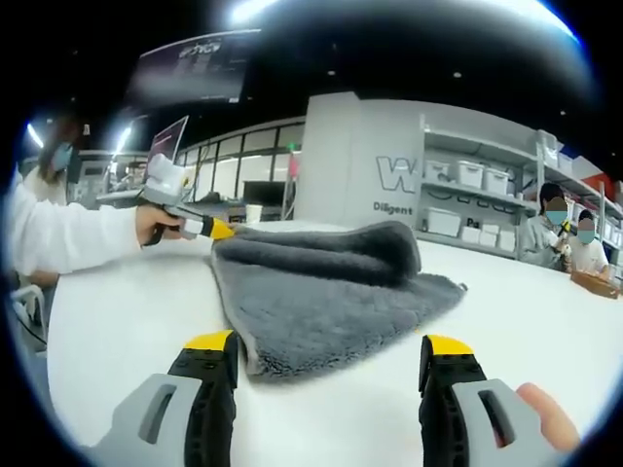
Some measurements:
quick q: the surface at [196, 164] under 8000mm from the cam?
Yes.
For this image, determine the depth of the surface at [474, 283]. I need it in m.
Approximately 0.37m.
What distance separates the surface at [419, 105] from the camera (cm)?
Approximately 225cm.
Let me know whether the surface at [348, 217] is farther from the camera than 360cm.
No.
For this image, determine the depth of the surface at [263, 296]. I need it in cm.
Approximately 22cm.
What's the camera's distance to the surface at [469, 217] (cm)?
Approximately 221cm.
